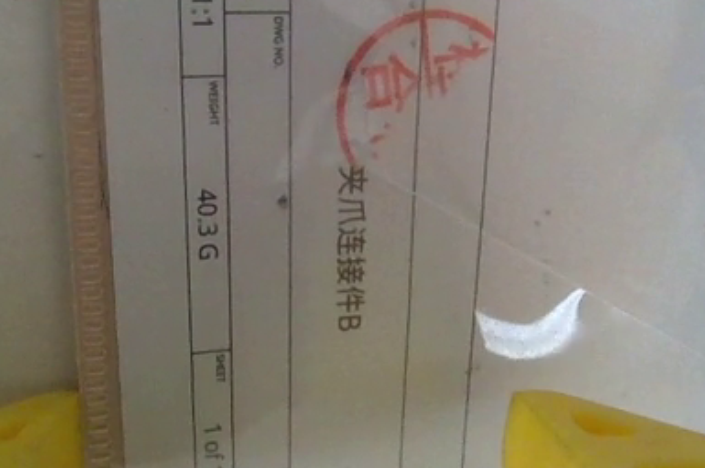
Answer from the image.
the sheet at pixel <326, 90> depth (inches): 4
